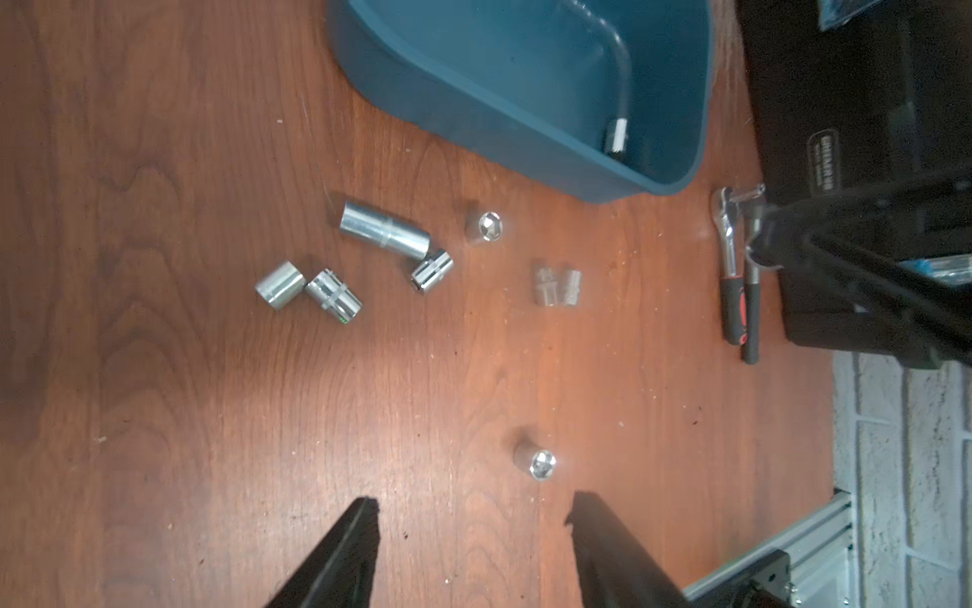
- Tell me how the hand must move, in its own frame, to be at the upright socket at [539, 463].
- right 40 millimetres, down 104 millimetres and forward 99 millimetres
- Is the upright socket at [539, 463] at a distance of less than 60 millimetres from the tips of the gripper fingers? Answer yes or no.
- no
